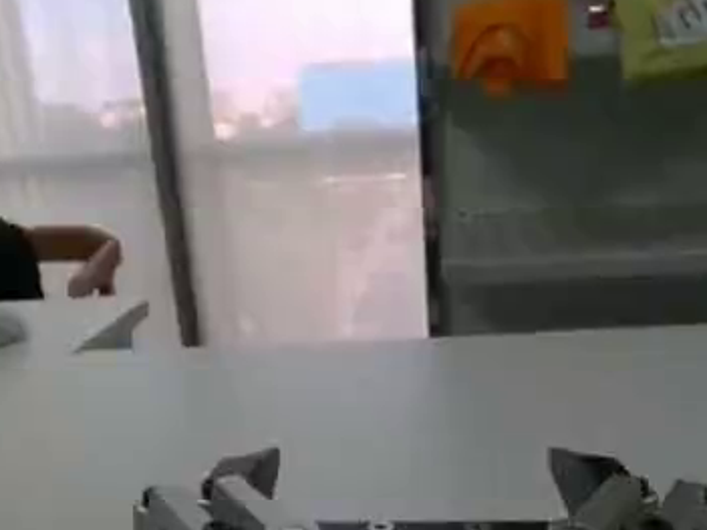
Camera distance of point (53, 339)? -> 27.9 inches
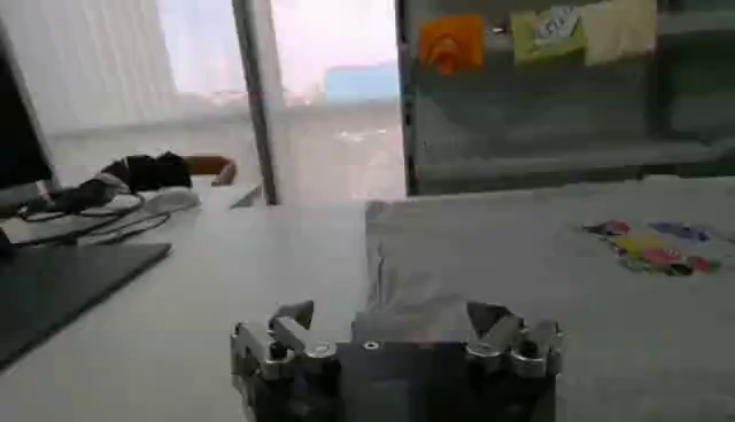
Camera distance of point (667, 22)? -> 41.1 inches
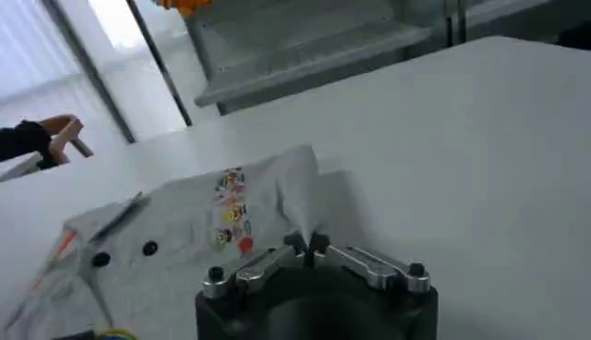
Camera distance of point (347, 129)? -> 16.7 inches
